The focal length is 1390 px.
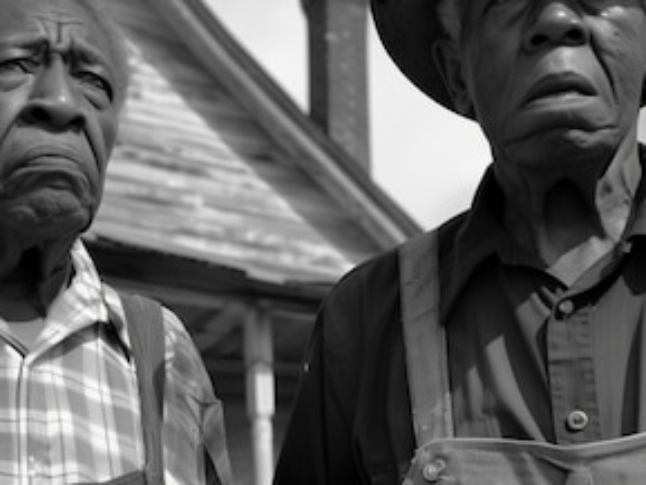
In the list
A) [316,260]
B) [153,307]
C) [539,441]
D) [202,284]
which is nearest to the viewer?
[539,441]

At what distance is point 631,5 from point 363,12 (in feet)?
47.5

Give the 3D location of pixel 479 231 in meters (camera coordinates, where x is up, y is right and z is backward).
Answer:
(0.02, 0.24, -2.12)

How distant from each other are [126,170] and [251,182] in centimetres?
131

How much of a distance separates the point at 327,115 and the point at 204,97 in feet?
7.53

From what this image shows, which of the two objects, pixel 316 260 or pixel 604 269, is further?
pixel 316 260

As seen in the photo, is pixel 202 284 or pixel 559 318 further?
pixel 202 284

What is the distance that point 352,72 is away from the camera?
1603 centimetres

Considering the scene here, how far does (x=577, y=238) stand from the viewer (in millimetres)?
2094

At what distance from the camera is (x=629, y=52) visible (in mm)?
2050

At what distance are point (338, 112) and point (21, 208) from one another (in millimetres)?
13463

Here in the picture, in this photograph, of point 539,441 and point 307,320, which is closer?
point 539,441

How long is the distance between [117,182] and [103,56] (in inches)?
408

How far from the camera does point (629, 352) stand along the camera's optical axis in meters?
1.92

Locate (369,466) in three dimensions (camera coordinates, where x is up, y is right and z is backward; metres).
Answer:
(-0.33, 0.07, -2.04)

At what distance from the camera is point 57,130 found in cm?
246

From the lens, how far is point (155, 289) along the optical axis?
1030cm

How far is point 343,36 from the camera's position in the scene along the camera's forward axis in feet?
52.6

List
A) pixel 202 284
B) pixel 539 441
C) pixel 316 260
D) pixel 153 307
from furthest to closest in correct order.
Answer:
pixel 316 260, pixel 202 284, pixel 153 307, pixel 539 441

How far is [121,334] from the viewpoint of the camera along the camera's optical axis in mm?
2544

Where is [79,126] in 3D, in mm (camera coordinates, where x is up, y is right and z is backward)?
(207, -434, -2487)

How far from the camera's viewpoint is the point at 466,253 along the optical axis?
2102 mm

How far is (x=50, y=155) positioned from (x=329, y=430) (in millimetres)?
703
